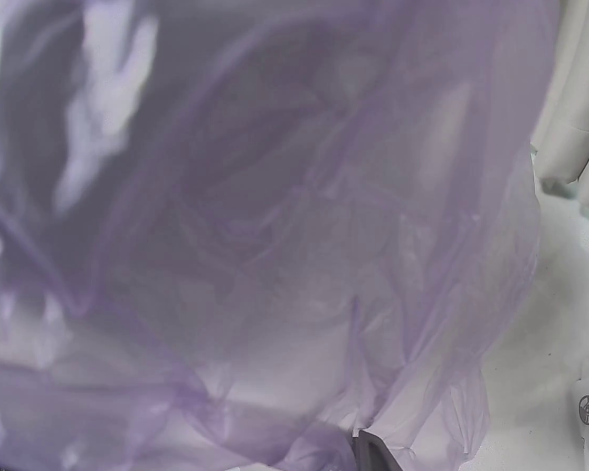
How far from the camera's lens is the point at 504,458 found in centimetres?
12.2

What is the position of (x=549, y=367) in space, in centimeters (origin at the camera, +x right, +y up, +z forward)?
(22.2, -10.7, 15.3)

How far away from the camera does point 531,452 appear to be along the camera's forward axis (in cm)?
11.6

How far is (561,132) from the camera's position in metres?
0.215

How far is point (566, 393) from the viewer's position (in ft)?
0.434

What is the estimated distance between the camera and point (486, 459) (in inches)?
5.02

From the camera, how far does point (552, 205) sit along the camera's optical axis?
0.260m

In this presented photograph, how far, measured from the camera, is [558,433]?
114 millimetres

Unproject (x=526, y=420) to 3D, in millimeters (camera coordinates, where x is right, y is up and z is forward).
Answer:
(184, -142, 134)

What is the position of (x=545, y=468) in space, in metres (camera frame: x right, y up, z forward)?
(0.191, -0.173, 0.102)

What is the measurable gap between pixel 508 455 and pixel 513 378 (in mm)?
66

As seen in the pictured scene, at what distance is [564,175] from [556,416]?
27.8 centimetres

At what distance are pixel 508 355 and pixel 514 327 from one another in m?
0.030

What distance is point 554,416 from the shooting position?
12.5 cm

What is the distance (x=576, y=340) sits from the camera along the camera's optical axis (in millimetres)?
157

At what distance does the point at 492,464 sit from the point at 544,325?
5.53 inches
